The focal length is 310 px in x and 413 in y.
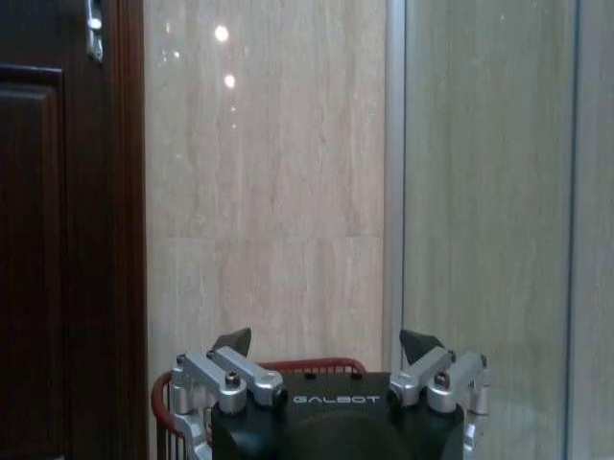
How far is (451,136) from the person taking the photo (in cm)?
50.5

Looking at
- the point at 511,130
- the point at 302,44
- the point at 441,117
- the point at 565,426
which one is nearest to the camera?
the point at 565,426

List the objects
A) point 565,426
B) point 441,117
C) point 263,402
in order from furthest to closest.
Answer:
1. point 441,117
2. point 565,426
3. point 263,402

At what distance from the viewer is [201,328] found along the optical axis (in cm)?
61.2

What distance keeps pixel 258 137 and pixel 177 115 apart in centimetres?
15.6

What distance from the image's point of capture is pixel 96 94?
654 millimetres

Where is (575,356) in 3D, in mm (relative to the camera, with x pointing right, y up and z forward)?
(275, -95, 320)

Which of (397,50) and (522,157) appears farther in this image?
(397,50)

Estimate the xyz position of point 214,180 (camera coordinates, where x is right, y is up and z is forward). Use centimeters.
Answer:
(-19.1, 8.1, 61.2)

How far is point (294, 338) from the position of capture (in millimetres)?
647

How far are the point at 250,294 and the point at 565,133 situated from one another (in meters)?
0.525

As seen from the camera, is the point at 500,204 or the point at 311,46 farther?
the point at 311,46

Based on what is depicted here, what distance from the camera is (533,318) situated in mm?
363

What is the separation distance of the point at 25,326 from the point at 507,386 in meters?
0.892

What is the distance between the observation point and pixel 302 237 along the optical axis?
647 millimetres

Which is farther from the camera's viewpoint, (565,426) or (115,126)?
(115,126)

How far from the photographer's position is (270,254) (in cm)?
63.5

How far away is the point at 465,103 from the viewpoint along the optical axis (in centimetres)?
47.5

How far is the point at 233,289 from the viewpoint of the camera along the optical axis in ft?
2.042

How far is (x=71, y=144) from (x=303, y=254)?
1.713ft

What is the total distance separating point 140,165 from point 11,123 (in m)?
0.310

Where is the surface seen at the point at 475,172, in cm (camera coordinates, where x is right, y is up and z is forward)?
(24.2, 7.0, 45.5)

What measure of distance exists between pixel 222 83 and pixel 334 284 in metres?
0.381
